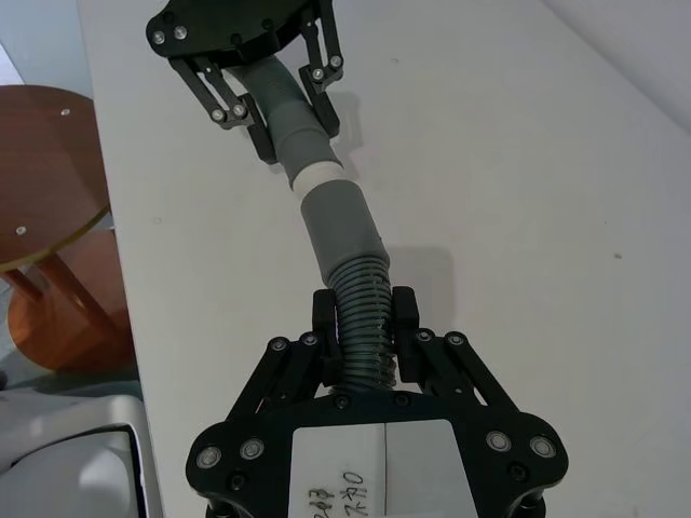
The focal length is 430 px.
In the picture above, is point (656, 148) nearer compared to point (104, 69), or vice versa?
point (656, 148)

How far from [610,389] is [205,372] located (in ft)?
0.749

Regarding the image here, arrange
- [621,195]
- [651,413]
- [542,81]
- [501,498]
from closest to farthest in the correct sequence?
[501,498] → [651,413] → [621,195] → [542,81]

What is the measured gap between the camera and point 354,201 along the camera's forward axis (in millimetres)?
179

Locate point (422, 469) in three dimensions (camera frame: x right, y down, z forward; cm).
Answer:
(1.8, 5.0, 10.0)

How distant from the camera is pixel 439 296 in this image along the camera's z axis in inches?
10.33

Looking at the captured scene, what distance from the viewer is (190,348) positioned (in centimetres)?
25.0

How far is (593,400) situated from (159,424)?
239 millimetres

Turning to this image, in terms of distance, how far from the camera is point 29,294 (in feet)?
3.482

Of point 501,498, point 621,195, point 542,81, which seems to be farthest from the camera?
point 542,81

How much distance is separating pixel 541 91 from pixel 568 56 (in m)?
0.056

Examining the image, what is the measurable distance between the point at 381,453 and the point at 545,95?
34.0cm

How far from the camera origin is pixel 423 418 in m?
0.113

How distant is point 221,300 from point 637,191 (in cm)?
29.5

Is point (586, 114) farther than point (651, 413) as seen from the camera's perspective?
Yes

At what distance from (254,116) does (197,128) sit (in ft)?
0.504

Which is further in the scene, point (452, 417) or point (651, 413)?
point (651, 413)

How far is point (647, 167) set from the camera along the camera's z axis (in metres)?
0.308

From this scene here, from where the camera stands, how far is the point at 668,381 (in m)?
0.236

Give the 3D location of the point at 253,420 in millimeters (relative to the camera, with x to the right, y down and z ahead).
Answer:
(-25, 43, 114)

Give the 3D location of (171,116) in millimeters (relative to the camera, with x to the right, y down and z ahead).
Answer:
(-143, -116, 342)

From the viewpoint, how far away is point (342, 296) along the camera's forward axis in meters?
0.166

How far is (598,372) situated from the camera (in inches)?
9.40
